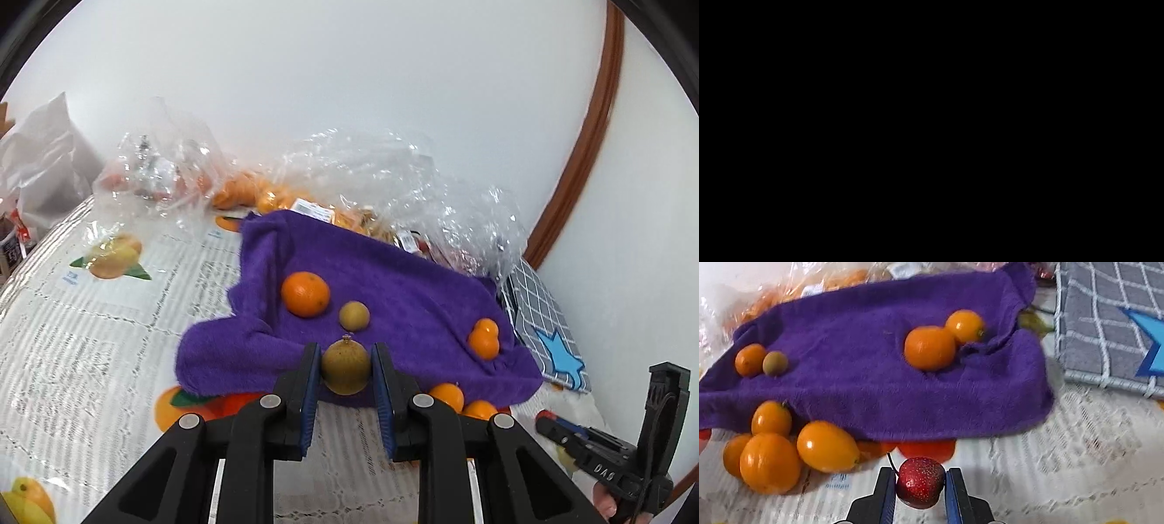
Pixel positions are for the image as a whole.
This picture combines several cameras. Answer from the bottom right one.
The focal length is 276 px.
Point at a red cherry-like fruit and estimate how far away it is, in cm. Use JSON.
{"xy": [920, 482], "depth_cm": 11.1}
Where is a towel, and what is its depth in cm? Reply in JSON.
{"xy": [866, 352], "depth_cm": 25.9}
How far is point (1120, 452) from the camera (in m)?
0.136
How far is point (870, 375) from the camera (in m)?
0.232
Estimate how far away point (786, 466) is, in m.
0.152
